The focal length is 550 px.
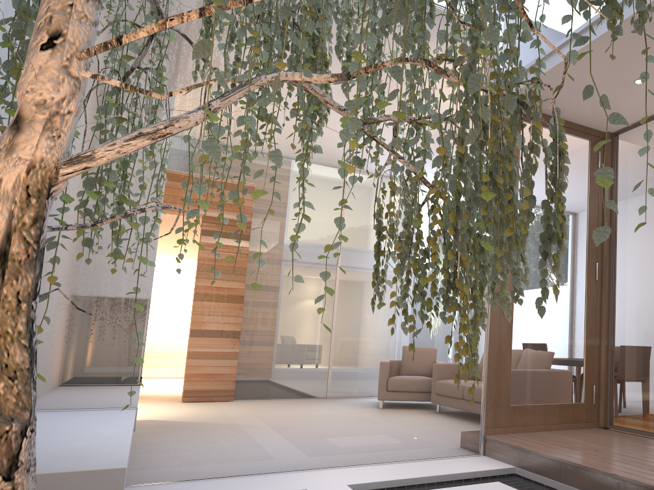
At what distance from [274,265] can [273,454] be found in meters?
1.08

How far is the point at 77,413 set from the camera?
293 centimetres

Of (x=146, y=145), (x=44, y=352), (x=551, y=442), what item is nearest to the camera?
(x=146, y=145)

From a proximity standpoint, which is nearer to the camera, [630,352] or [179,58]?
[179,58]

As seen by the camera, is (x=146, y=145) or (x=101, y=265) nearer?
(x=146, y=145)

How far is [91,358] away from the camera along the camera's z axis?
3.10 m

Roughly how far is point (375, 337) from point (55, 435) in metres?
1.73

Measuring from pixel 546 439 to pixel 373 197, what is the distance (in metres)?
2.02

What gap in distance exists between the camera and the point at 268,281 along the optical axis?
337cm

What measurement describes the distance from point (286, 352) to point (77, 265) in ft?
3.66

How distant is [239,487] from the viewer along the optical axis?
2947 mm

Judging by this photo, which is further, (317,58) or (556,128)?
(317,58)

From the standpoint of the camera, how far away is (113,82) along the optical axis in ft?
3.22

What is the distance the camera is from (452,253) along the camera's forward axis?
100cm

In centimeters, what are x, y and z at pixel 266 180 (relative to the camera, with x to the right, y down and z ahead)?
(-34, -37, 346)

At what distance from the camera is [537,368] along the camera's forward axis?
3788mm

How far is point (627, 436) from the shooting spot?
345 centimetres

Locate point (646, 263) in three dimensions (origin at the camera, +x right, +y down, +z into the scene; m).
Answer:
(2.37, 0.12, 3.70)

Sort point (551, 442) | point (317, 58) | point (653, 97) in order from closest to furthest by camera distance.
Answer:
point (317, 58)
point (551, 442)
point (653, 97)

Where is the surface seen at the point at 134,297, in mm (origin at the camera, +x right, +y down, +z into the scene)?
(-955, 281, 3186)

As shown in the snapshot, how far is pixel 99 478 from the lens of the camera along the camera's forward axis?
1.70 m

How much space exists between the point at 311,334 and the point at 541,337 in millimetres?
1729

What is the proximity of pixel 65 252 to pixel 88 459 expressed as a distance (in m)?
1.54
